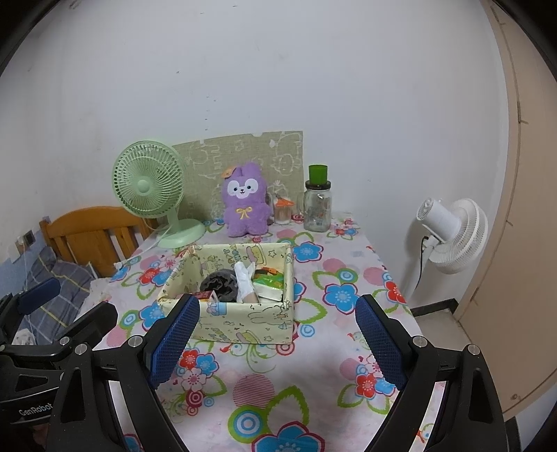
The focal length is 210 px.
If I'm looking through this camera, how far away is point <129, 264>, in mm?
It's 517 millimetres away.

Point <260, 263> closer than point <157, 273>? (Y/N)
Y

I need to know which is nearer the camera, point <166, 107> or point <273, 352>.
Point <273, 352> is nearer.

is the camera less than 800 millimetres away from point <309, 130>
(Y/N)
Y

Is point <380, 155> less than 300 millimetres out from the lens? (Y/N)
N

how far apart point <166, 107> and point <380, 155>
[mm]
Roughly 736 millimetres.

